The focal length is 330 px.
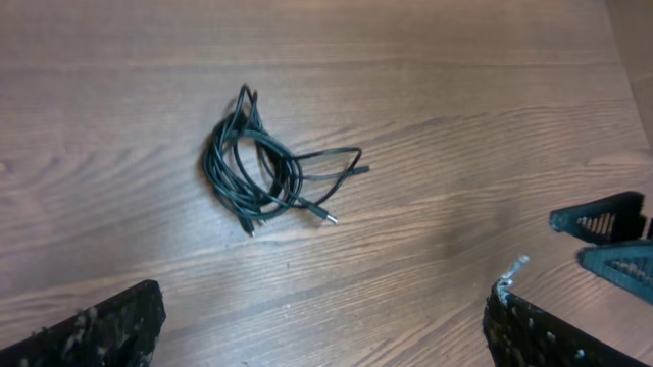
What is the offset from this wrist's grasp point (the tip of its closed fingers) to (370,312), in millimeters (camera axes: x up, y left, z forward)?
(-129, -56, 325)

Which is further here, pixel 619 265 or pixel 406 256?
pixel 406 256

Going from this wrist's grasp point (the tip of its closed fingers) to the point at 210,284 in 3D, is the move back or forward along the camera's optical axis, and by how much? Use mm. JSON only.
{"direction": "forward", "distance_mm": 258}

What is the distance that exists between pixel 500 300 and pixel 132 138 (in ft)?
1.210

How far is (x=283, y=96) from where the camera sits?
421 millimetres

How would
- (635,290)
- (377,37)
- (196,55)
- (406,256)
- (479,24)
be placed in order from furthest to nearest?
(479,24) → (377,37) → (406,256) → (196,55) → (635,290)

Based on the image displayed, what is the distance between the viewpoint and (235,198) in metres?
0.343

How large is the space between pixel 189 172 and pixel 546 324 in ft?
1.166

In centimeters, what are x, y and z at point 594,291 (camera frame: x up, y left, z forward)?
(-19.6, -49.1, 60.3)

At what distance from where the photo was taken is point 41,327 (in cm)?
29.3

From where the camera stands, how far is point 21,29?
32.3 cm

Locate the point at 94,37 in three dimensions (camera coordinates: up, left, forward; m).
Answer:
(0.156, 0.246, 0.347)

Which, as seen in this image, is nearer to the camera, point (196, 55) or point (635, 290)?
point (635, 290)

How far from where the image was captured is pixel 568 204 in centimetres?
61.4

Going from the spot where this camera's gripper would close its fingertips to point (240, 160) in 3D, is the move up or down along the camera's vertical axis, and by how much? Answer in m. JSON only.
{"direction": "up", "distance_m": 0.060}

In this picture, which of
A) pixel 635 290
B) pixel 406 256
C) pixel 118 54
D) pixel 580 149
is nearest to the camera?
pixel 635 290

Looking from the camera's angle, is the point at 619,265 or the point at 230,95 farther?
the point at 230,95

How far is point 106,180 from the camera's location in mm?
330

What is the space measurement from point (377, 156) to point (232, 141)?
0.197 m

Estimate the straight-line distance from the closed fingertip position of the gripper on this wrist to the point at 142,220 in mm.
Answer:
307

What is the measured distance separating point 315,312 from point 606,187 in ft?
2.179

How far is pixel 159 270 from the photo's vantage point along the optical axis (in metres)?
0.336

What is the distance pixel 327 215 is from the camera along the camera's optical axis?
0.376m

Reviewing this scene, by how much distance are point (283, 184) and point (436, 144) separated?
257 mm

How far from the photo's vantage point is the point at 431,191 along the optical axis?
0.490 meters

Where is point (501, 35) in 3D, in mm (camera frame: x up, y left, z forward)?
(280, -327, 616)

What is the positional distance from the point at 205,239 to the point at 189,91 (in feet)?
0.553
